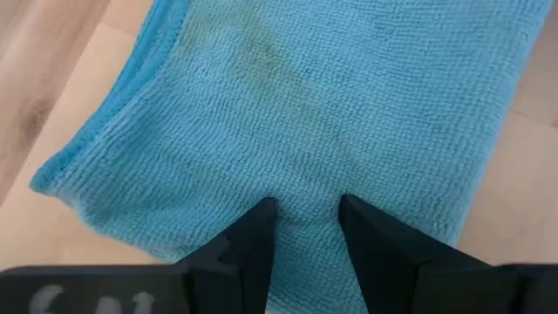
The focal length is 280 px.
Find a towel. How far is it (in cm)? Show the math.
Position in the image: (302, 101)
Opposite edges: (52, 157), (488, 157)
Span in pixels = 488 - 52 = 436 px
Real span ~ 16.4 cm
Depth = focal length * real span / span in pixels = 280 * 16.4 / 436 = 10.5 cm
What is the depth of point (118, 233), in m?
0.110
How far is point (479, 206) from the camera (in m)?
0.099
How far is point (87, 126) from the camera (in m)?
0.114
